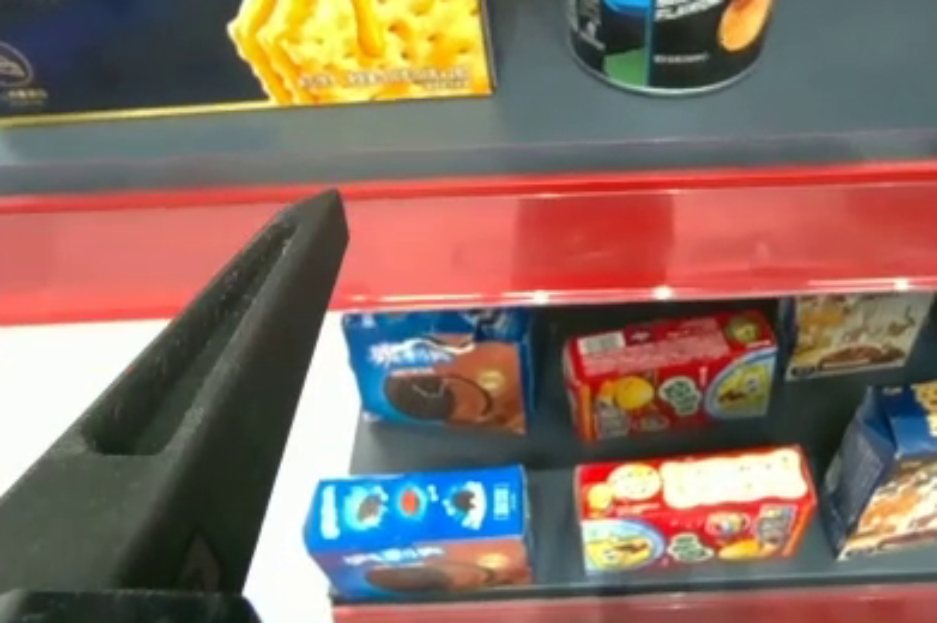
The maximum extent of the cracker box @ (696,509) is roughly 6 in.
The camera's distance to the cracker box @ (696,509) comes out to 19 in.
